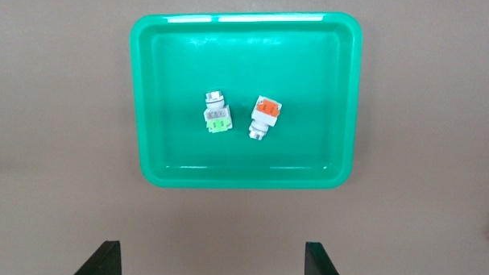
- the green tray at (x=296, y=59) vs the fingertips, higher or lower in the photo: higher
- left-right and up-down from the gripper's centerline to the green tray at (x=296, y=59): right: 11 cm, up: 14 cm
